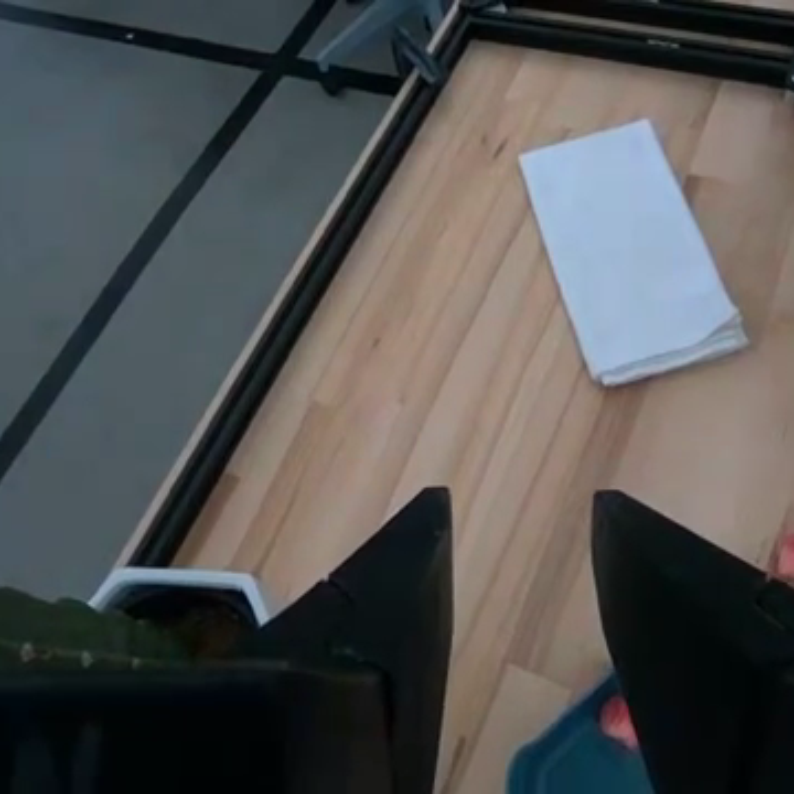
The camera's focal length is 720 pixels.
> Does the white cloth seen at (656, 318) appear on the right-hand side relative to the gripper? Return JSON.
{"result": true}
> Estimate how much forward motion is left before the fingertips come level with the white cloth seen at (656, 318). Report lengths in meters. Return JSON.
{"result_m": 0.424}
